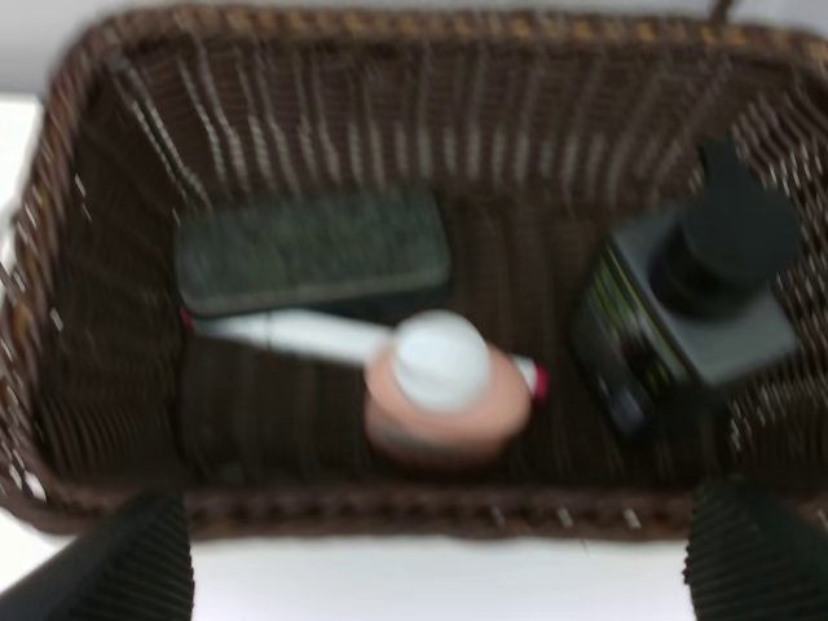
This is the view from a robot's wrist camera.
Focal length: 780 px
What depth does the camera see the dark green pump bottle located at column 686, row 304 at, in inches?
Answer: About 10.4 inches from the camera.
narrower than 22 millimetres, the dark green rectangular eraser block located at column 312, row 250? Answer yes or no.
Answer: No.
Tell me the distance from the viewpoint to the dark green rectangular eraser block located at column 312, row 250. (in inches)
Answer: I'd estimate 14.6 inches.
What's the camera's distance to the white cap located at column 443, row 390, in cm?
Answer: About 31.2 centimetres.
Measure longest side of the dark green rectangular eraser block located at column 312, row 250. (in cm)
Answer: I'd guess 12.7 centimetres.
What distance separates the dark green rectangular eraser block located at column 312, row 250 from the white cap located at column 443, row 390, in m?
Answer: Close to 0.103 metres.
